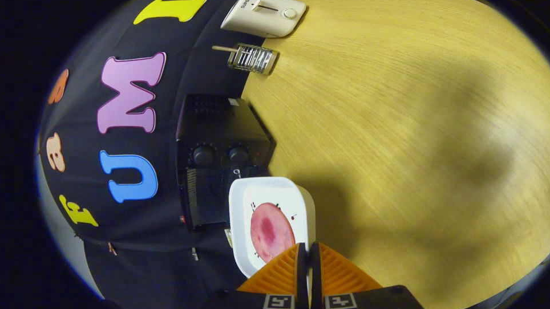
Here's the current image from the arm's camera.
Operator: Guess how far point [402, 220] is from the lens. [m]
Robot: 0.154
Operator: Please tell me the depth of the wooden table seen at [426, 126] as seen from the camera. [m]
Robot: 0.135
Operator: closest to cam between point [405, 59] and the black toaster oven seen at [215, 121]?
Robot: point [405, 59]
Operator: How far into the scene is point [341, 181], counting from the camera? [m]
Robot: 0.231
